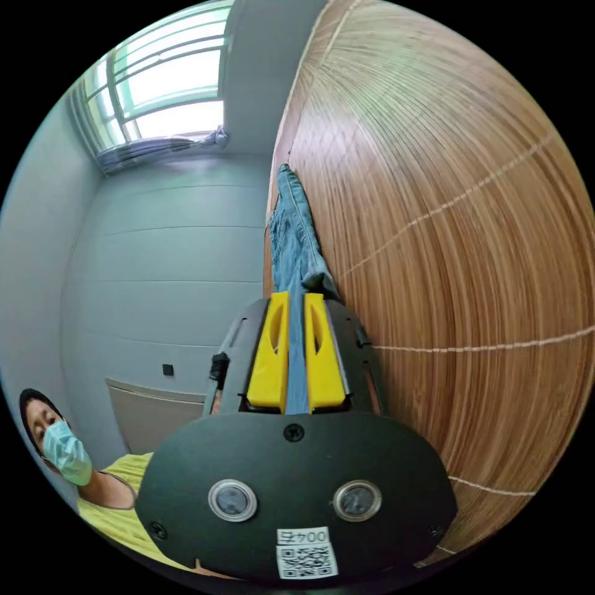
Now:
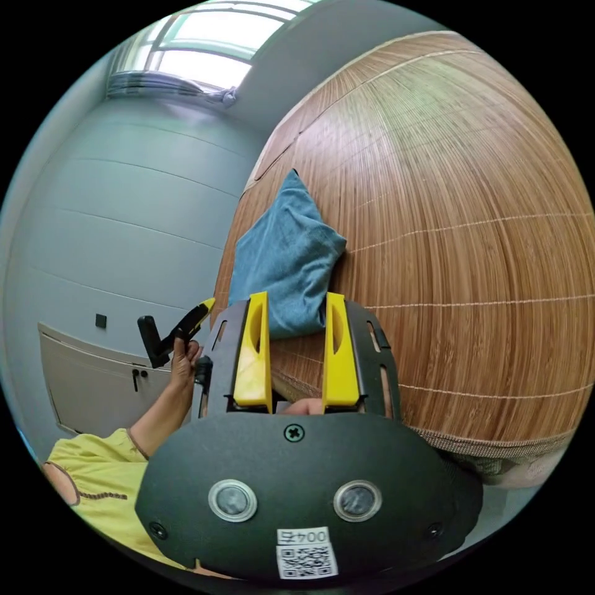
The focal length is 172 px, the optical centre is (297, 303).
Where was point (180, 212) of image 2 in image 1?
[215, 259]
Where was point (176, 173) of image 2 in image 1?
[200, 223]
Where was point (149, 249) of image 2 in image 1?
[196, 299]
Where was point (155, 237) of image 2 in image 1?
[199, 287]
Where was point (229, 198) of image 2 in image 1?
[258, 231]
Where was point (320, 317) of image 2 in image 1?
hidden
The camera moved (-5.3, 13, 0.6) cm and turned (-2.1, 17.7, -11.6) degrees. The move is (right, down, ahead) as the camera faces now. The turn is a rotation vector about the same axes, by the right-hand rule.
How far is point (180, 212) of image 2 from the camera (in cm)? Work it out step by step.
Same point in image 1: (215, 259)
Lens distortion: too large to triangulate
Depth ≈ 115.8 cm
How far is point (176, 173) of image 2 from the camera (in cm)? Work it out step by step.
Same point in image 1: (200, 223)
Lens distortion: too large to triangulate
Depth ≈ 105.7 cm
